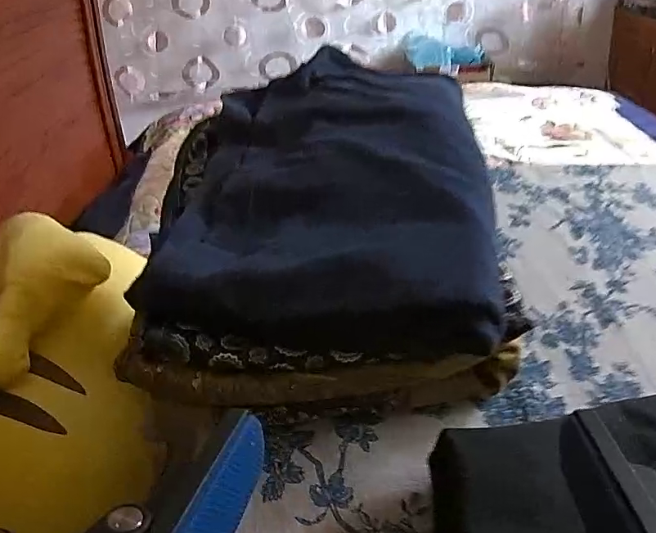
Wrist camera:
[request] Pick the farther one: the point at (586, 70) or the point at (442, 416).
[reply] The point at (586, 70)
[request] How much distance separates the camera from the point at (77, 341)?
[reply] Around 42.2 cm
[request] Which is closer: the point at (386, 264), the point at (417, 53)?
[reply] The point at (386, 264)
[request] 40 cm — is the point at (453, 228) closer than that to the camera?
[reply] Yes
